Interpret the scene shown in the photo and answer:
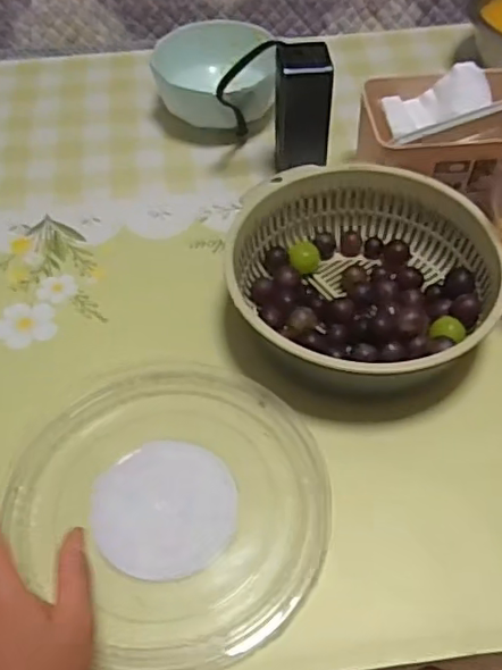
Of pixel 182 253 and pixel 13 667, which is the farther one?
pixel 182 253

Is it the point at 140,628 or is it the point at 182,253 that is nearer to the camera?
the point at 140,628

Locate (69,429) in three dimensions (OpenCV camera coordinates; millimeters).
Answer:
(-145, 76, 538)

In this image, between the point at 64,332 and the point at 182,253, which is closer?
the point at 64,332

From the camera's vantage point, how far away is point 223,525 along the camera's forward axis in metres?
0.48

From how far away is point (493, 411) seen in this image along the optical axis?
1.702 feet

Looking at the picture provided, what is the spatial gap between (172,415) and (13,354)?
0.16 m

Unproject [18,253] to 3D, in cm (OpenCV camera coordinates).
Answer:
(-22.8, -7.9, 67.2)

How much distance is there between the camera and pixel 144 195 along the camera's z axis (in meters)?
0.73

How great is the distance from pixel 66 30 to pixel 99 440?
100.6 centimetres

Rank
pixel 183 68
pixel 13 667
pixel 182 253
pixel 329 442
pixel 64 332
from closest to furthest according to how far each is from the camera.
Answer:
pixel 13 667
pixel 329 442
pixel 64 332
pixel 182 253
pixel 183 68

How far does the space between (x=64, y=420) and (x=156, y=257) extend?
19.9cm

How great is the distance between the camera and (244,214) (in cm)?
58.5

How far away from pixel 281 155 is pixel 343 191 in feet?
0.30

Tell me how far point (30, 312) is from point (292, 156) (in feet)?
0.98

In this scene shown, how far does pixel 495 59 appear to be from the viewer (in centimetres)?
80.4

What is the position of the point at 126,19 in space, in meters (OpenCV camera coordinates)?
(-0.228, -0.578, 1.278)

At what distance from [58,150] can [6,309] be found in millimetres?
235

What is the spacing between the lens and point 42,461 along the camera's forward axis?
0.52 m

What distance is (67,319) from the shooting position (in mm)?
617

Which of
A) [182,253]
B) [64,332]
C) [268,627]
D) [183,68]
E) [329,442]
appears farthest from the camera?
[183,68]

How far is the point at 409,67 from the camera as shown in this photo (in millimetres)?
857

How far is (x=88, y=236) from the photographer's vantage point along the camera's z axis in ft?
2.24
